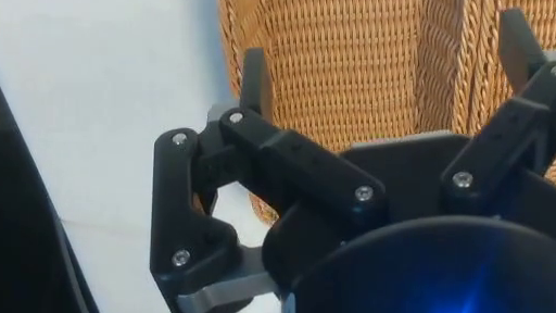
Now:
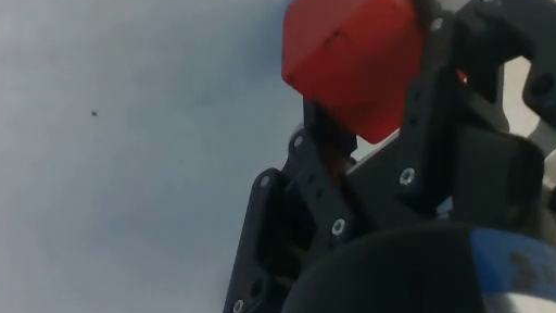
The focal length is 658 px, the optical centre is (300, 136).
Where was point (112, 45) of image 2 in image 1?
out of view
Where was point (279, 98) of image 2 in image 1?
out of view
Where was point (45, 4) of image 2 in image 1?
out of view
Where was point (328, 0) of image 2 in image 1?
out of view
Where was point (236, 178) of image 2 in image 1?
out of view
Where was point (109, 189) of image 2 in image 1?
out of view
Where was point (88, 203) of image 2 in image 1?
out of view
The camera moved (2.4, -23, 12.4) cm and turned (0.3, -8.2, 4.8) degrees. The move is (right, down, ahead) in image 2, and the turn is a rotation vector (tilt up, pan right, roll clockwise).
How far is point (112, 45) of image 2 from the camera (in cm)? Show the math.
Match in image 1: out of view, so can't triangulate
Depth ≈ 29.1 cm
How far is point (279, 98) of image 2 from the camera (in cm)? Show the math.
Match in image 1: out of view, so can't triangulate
Depth ≈ 30.9 cm
